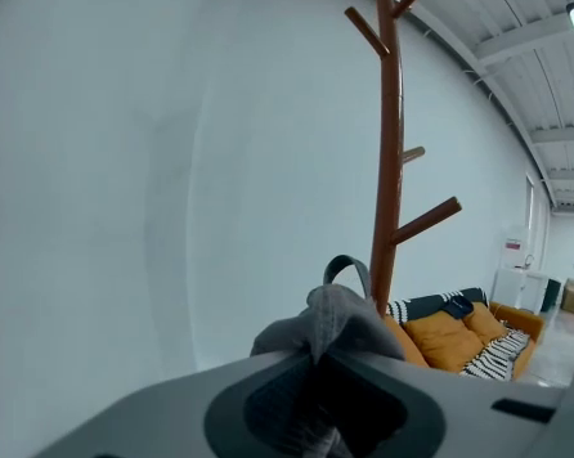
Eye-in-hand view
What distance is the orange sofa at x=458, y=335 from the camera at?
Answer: 0.726 m
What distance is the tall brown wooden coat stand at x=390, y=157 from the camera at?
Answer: 0.224 m
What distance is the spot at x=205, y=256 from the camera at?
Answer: 0.684 m
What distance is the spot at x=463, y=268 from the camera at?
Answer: 1.083 m
